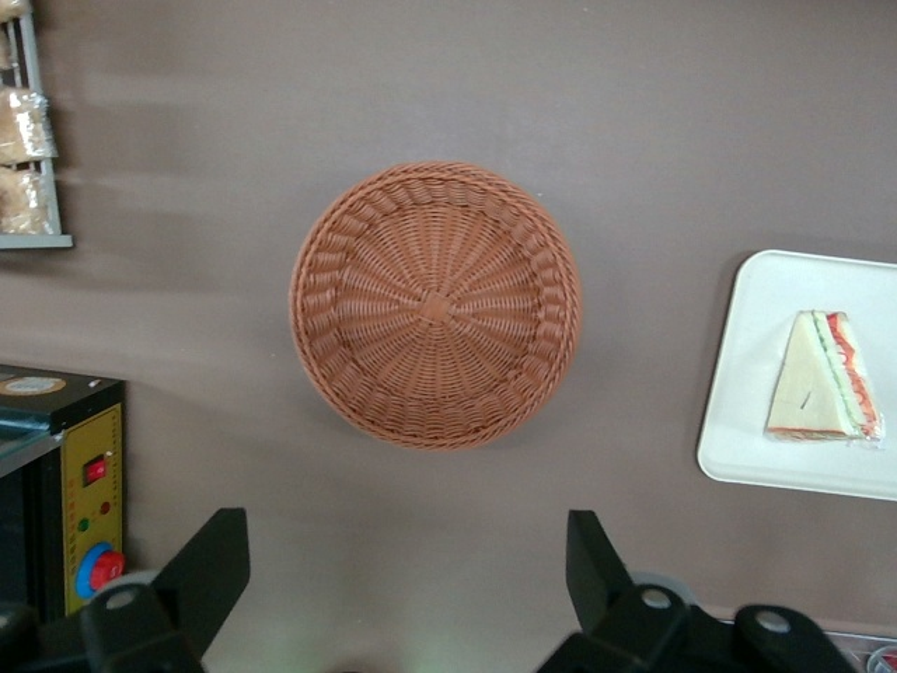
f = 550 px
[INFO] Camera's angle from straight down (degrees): 11
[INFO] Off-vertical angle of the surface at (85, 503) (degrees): 2
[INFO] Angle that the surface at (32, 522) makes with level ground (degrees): 44
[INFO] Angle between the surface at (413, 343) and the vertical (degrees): 89
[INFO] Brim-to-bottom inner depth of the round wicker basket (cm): 5
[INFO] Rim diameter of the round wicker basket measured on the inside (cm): 28
